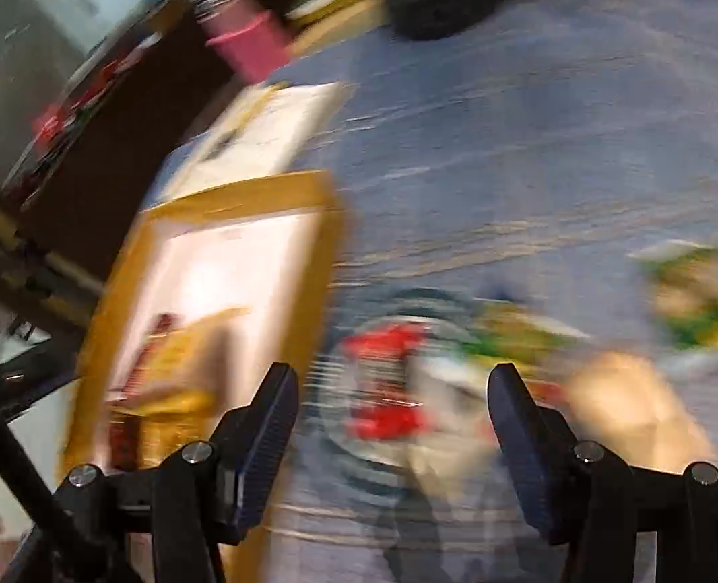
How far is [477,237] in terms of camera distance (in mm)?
236

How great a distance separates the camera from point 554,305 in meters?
0.195

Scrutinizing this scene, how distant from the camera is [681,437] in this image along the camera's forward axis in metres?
0.129

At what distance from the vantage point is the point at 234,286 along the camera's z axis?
1.035 ft

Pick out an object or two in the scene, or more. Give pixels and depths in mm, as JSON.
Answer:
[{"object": "red candy", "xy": [384, 381], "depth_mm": 209}, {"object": "box", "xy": [304, 280], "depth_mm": 249}, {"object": "tan pack", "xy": [634, 401], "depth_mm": 148}]

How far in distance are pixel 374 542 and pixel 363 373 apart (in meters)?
0.090

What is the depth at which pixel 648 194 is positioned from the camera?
0.191 m

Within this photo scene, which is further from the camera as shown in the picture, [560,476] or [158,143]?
[158,143]

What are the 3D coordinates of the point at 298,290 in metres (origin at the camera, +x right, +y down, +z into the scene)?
(-0.036, 0.000, 0.244)

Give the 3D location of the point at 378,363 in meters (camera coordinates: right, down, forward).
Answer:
(0.010, 0.038, 0.216)

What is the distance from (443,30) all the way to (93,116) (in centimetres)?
112.8

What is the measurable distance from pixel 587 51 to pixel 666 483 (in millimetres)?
332

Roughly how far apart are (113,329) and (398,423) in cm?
29.9

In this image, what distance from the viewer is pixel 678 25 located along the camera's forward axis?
0.222m

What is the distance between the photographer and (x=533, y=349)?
176mm

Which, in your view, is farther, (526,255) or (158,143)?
(158,143)

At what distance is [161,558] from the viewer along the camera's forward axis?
2.03 inches

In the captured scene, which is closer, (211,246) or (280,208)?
(280,208)
